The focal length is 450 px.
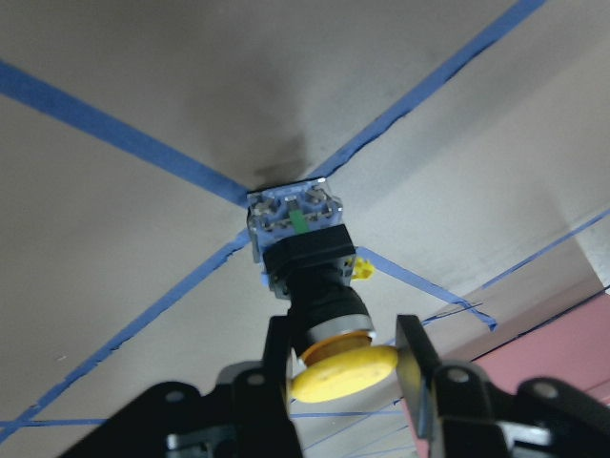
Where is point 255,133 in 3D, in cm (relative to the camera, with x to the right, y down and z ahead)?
(-2.2, -3.6, 17.0)

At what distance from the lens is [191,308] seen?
0.25 m

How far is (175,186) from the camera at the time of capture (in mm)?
178

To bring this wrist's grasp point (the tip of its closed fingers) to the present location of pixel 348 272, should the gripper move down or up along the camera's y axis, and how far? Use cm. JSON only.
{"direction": "up", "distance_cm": 2.1}

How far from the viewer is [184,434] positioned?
100 millimetres

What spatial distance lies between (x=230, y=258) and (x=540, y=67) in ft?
0.55

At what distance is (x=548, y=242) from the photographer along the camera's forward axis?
1.155 ft

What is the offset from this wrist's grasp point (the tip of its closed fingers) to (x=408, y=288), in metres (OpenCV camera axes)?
(0.060, 0.007, 0.172)

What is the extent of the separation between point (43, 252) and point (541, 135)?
0.800 ft

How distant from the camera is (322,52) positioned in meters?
0.15

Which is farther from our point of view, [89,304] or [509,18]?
[89,304]

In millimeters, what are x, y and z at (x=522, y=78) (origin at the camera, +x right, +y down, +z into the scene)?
(92, -65, 196)

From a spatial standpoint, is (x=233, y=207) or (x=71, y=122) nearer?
(x=71, y=122)

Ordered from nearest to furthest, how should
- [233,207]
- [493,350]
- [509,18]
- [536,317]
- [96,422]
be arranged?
1. [509,18]
2. [233,207]
3. [96,422]
4. [536,317]
5. [493,350]

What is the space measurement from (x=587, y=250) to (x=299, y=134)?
33.9 centimetres

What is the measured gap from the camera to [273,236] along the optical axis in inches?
6.55

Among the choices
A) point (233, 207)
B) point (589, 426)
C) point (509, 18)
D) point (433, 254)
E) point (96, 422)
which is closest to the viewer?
point (589, 426)

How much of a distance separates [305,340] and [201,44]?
0.322ft

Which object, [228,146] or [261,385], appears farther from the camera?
[228,146]

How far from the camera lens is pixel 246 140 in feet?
0.56

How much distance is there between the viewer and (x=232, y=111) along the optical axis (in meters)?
0.16

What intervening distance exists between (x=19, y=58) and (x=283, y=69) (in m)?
0.08

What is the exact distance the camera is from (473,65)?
0.591ft

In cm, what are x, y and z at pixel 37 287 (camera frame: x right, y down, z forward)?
(-12.2, 2.7, 19.7)

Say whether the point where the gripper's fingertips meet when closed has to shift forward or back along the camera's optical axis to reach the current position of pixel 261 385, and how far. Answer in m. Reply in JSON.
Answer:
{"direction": "back", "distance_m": 0.053}

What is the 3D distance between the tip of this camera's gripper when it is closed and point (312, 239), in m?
0.04

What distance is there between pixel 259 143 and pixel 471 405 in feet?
0.40
